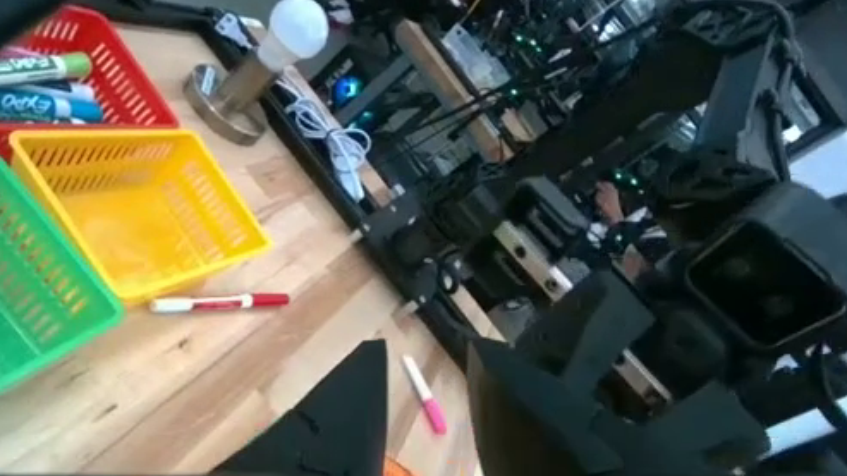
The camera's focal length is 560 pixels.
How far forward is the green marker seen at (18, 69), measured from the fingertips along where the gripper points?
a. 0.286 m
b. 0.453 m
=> a
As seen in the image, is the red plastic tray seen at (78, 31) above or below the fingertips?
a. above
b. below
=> a
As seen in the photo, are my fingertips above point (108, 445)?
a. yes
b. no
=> a
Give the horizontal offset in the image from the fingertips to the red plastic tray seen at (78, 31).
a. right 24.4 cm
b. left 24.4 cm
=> b
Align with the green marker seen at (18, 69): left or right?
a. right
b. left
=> b
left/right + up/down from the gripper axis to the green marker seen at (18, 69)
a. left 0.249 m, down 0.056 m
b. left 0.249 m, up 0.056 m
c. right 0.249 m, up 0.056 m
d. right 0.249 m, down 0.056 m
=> b
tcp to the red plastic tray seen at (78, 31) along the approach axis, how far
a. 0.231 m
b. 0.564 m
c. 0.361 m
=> c
